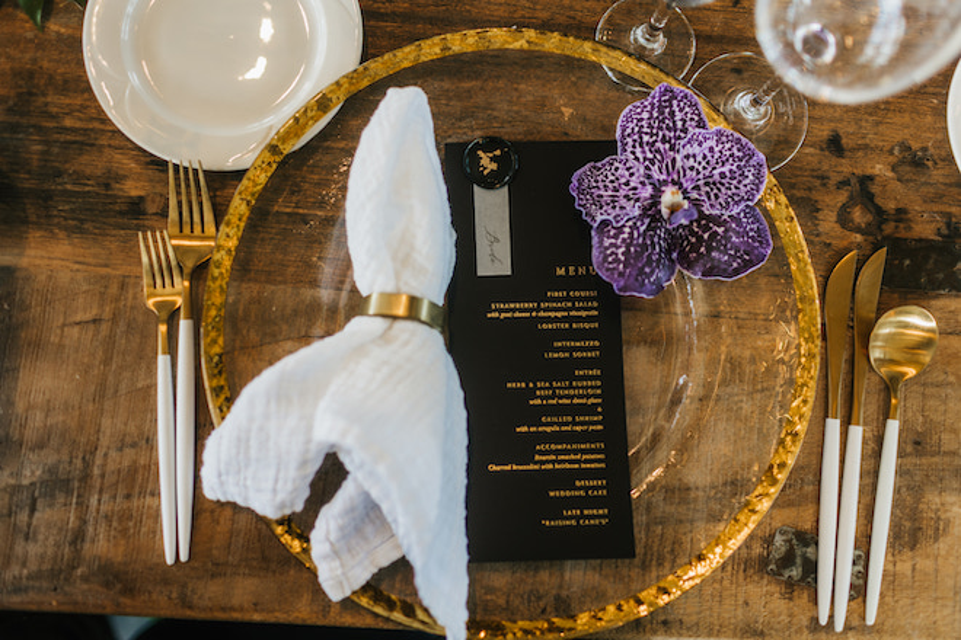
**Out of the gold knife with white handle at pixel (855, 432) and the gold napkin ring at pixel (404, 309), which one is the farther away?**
gold knife with white handle

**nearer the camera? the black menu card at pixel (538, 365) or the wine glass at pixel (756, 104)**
black menu card

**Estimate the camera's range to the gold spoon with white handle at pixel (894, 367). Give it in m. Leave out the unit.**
0.381

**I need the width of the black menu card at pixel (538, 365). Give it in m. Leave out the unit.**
0.087

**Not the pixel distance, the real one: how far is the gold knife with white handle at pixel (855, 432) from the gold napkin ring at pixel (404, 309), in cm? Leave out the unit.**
26.6

